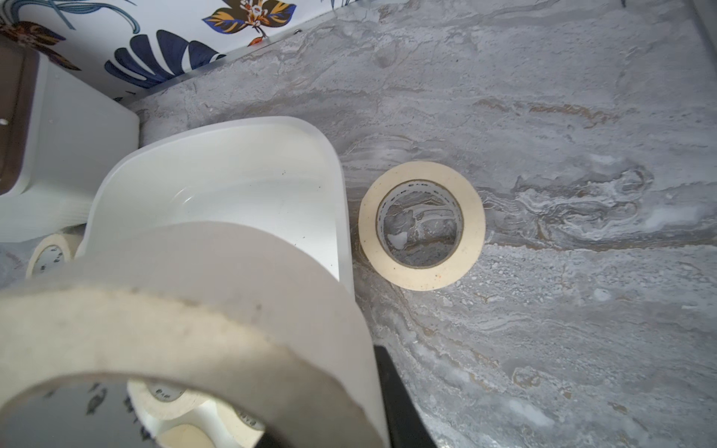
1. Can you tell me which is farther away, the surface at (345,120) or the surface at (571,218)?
The surface at (345,120)
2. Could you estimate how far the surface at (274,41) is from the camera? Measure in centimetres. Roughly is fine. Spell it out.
Thirty-nine centimetres
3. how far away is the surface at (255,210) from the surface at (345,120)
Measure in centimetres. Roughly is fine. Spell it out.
Sixteen centimetres
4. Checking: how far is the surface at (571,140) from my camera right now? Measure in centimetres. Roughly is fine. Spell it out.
Twenty-four centimetres
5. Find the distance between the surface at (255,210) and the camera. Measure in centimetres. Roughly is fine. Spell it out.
Thirty-four centimetres
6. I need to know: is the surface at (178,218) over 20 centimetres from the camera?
Yes
